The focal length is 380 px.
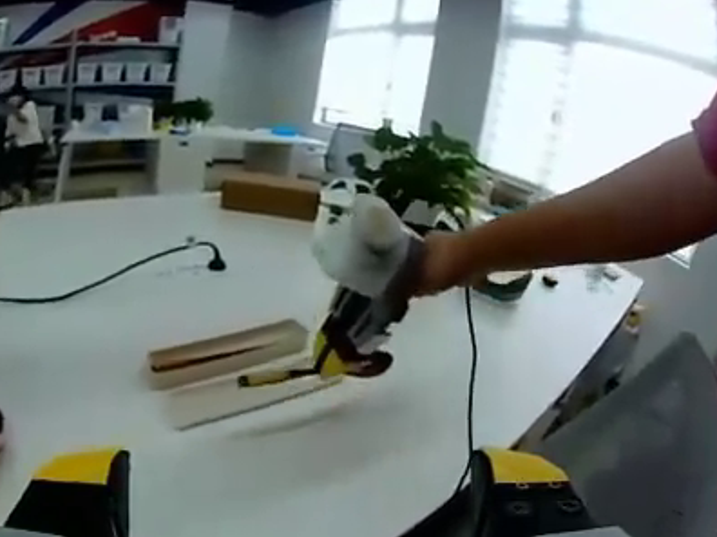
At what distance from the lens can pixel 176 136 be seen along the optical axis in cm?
288.7

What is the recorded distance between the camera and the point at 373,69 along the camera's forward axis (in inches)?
152.89

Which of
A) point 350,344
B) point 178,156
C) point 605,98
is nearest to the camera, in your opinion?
point 350,344

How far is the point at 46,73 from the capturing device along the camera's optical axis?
3595mm

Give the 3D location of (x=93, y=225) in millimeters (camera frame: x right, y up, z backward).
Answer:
(-680, 119, -818)

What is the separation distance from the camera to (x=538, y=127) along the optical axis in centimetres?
251.7

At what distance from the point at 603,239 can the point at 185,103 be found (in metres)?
3.913

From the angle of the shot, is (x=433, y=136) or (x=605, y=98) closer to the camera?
(x=433, y=136)

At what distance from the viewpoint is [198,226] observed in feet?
3.067

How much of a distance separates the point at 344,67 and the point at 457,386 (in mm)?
4541

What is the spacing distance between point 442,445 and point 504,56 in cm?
310.8

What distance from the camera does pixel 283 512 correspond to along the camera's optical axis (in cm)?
30.3

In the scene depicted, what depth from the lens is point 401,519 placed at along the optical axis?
320 millimetres

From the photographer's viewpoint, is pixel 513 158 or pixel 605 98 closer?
pixel 605 98

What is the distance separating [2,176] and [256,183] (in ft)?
14.155

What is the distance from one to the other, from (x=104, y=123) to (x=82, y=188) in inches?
33.14

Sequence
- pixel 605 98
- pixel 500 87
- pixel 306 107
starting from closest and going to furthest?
pixel 605 98 < pixel 500 87 < pixel 306 107

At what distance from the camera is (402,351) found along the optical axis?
0.605 metres

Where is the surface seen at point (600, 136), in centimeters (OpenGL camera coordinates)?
(168.4, 90.3, -214.7)

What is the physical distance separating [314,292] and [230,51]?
19.830 feet

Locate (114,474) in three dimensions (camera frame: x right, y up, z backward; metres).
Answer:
(-0.064, -0.056, -0.077)

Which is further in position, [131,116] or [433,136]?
[131,116]

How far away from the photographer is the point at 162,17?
14.393ft
